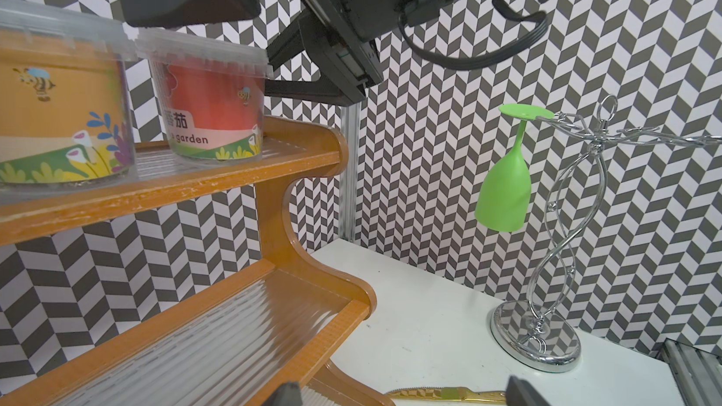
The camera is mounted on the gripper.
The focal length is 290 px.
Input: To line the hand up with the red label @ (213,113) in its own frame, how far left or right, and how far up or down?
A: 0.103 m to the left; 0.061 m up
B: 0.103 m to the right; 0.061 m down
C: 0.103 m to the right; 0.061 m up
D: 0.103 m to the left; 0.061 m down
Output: A
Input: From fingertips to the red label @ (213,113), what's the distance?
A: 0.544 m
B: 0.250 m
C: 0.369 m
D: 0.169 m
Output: D
